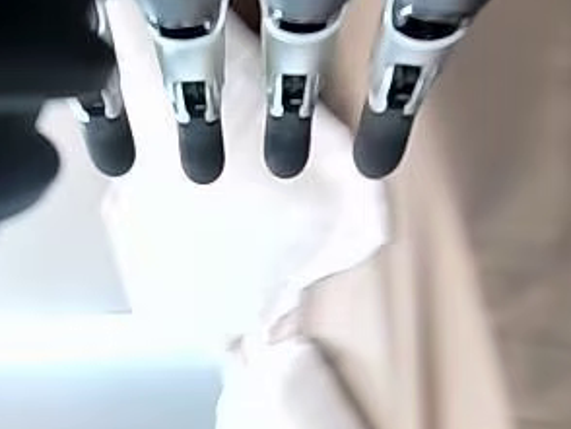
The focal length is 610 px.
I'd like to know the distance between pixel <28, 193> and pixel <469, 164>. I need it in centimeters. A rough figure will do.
approximately 39 cm

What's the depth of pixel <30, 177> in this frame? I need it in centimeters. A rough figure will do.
approximately 6 cm

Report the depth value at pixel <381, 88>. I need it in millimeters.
approximately 162 mm

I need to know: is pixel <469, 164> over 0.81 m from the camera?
no

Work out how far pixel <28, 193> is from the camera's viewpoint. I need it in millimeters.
approximately 60 mm

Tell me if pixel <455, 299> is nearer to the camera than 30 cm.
no

